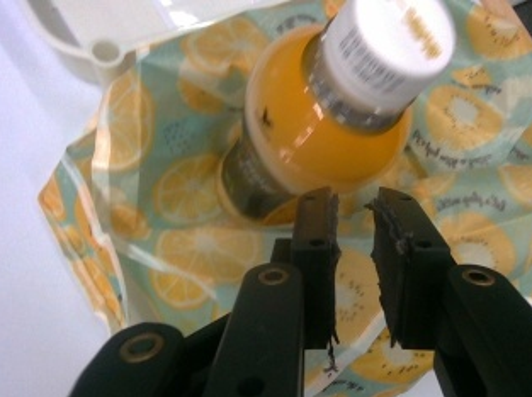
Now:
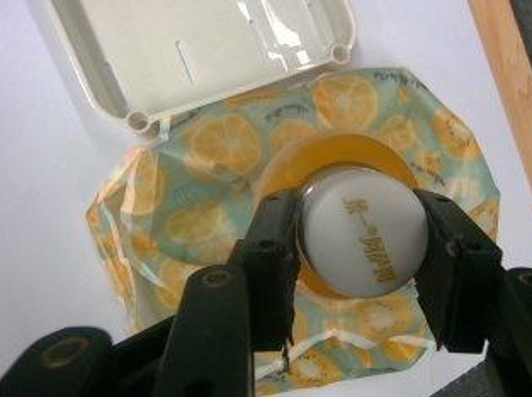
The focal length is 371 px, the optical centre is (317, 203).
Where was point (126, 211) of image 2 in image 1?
[100, 166]
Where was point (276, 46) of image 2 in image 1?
out of view
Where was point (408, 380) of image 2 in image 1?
hidden
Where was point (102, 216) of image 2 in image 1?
[65, 182]
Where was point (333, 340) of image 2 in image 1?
hidden
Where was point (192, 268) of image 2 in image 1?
[206, 235]
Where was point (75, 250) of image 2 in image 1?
[26, 253]
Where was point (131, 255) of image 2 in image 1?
[113, 236]
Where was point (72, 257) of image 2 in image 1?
[21, 264]
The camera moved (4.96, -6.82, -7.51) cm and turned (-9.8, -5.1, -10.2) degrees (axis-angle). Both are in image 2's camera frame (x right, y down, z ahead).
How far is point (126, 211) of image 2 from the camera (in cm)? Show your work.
Same point in image 1: (100, 166)
Lens distortion: small
Without the rotation = (100, 166) rotated by (9.8, 5.1, 10.2) degrees = (150, 68)
Shift in y = 68 - 211 = -143 px
Pixels from centre = 68 - 203 = -135 px
Depth = (focal length * move down - pixels from centre * move ahead) / shift = (371 * (-6.82) - (-135) * (-7.51)) / (-143) = (-2530.22 - 1013.85) / (-143) = -3544.07 / (-143) = 24.8 cm
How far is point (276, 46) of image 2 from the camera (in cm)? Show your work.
Same point in image 1: out of view, so can't triangulate
Estimated depth ~ 31.4 cm
